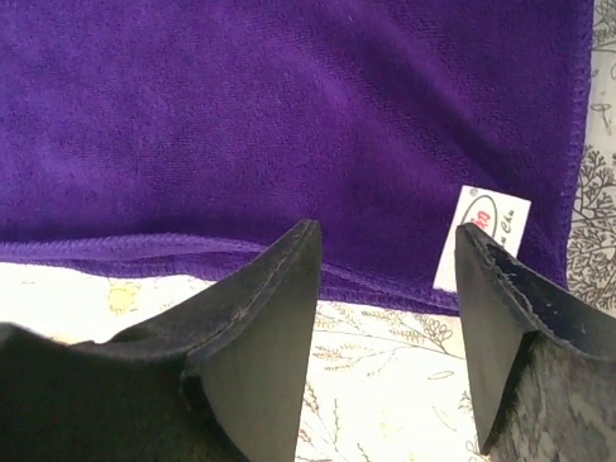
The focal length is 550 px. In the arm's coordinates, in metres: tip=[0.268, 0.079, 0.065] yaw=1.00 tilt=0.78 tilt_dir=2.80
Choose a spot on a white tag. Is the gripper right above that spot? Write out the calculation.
White tag: at (486, 208)
Where the gripper would land: (420, 196)
Offset right in the image ~ 0.025 m
Offset up in the image ~ -0.003 m
Image right, in the arm's axes = (cos(yaw), sin(yaw)) = (cos(1.00), sin(1.00)) = (0.540, 0.841)
Image up, in the arm's axes = (-sin(yaw), cos(yaw)) = (-0.841, 0.540)
Move = offset right * image right + offset up * image up = 0.025 * (0.540, 0.841) + (-0.003) * (-0.841, 0.540) = (0.016, 0.019) m
New position = tip + move = (0.268, 0.079) + (0.016, 0.019) = (0.284, 0.098) m
Distance to move = sqrt(0.016**2 + 0.019**2) = 0.025 m
Lined up (within 0.02 m)? 0.025 >= 0.02, so no
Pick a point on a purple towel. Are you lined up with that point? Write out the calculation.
Purple towel: at (148, 91)
Where the gripper would land: (420, 196)
Offset right in the image ~ -0.113 m
Offset up in the image ~ 0.038 m
Image right, in the arm's axes = (cos(yaw), sin(yaw)) = (cos(1.00), sin(1.00)) = (0.540, 0.841)
Image up, in the arm's axes = (-sin(yaw), cos(yaw)) = (-0.841, 0.540)
Move = offset right * image right + offset up * image up = -0.113 * (0.540, 0.841) + 0.038 * (-0.841, 0.540) = (-0.093, -0.075) m
New position = tip + move = (0.268, 0.079) + (-0.093, -0.075) = (0.175, 0.004) m
Distance to move = sqrt((-0.093)**2 + (-0.075)**2) = 0.119 m
Lined up (within 0.02 m)? 0.119 >= 0.02, so no
